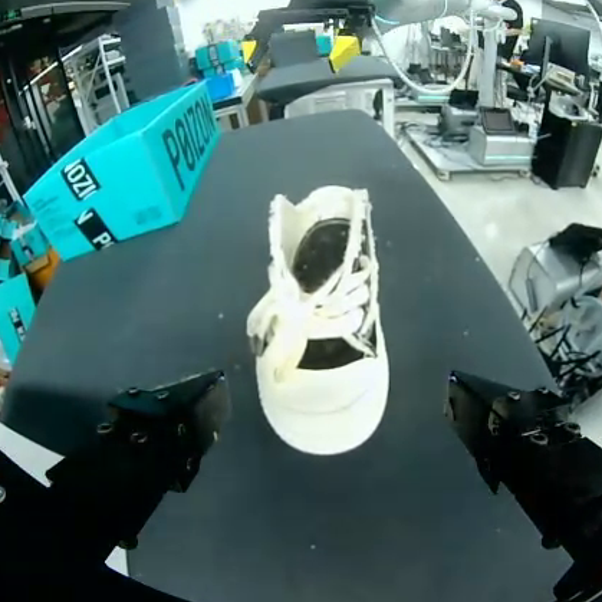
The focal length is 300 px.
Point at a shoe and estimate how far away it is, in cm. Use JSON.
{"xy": [318, 328], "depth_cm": 18.6}
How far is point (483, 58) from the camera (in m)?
1.56
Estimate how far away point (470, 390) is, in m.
0.09
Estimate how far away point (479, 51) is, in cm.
159.0
